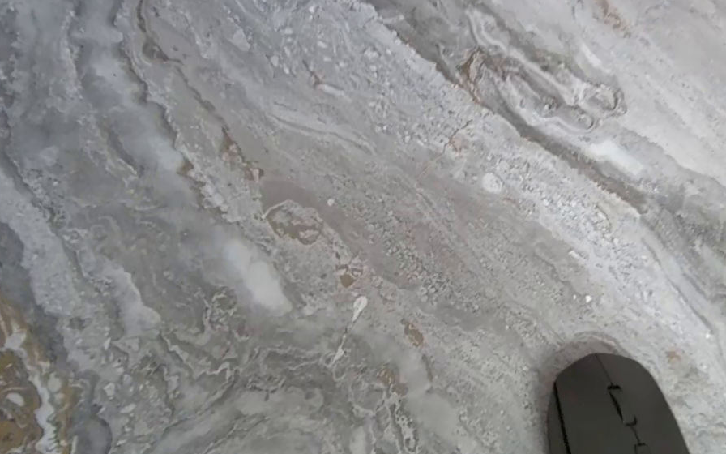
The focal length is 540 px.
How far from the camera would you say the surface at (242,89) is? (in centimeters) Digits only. 25.0
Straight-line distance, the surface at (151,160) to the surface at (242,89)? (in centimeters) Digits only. 4.5
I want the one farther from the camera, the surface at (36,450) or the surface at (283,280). surface at (283,280)
